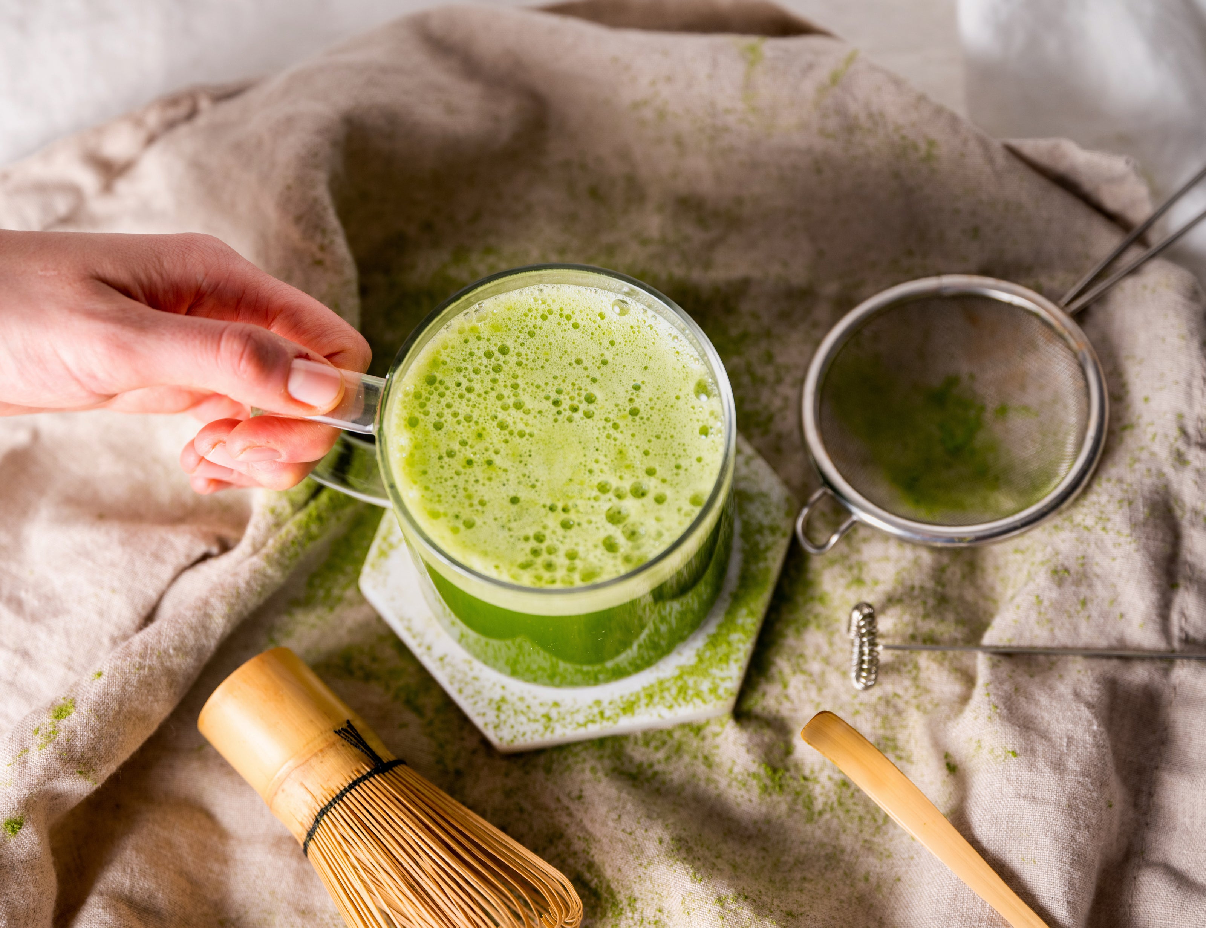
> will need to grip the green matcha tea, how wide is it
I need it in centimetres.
8.2 cm
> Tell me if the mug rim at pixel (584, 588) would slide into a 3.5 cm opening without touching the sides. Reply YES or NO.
NO
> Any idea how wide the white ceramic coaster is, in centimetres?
9.9 cm
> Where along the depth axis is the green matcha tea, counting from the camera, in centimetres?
32.2 cm
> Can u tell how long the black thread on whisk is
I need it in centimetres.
3.4 cm
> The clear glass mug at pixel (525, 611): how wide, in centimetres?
9.7 cm
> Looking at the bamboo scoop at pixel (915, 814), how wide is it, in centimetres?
1.0 cm
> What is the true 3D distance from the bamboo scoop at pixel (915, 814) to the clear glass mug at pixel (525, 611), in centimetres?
11.7 cm
